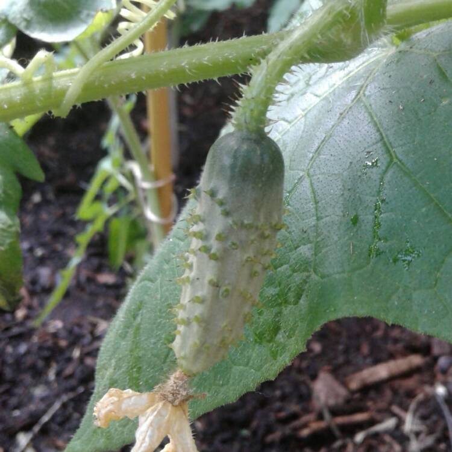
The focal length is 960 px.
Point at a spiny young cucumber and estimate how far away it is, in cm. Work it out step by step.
Location: (228, 246)
Edges: (197, 372), (255, 132)
Apparent span = sqrt((255 - 197)**2 + (372 - 132)**2) = 247 px
Actual span ~ 6.1 cm
Depth = focal length * actual span / apparent span = 960 * 6.1 / 247 = 23.7 cm
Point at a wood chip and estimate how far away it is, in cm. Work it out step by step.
Location: (383, 372)
Edges: (346, 384), (424, 358)
Apparent span = sqrt((424 - 346)**2 + (384 - 358)**2) = 82 px
Actual span ~ 3.5 cm
Depth = focal length * actual span / apparent span = 960 * 3.5 / 82 = 41.0 cm
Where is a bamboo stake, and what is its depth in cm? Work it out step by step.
Location: (161, 126)
Edges: (155, 26), (166, 231)
Apparent span = sqrt((166 - 155)**2 + (231 - 26)**2) = 205 px
Actual span ~ 8.4 cm
Depth = focal length * actual span / apparent span = 960 * 8.4 / 205 = 39.3 cm
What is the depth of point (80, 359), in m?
0.425
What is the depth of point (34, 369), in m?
0.420
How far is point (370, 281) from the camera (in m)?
0.271
